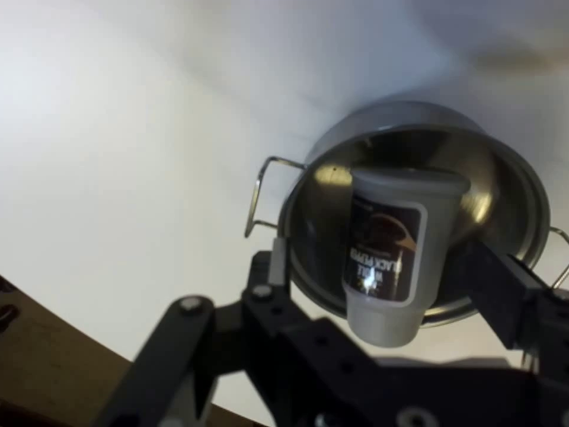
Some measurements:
(1) How wide should I open the fingers to get around the dark pepper label? Answer in inches.
Solution: My estimate is 1.0 inches.
(2) Please determine how far apart the open silver pot @ (x=537, y=204) and the dark pepper label @ (x=383, y=249) are. Answer in inches.
Solution: Approximately 2.2 inches.
(3) From the camera, how far is the open silver pot? Answer in inches.
Solution: Approximately 5.9 inches.
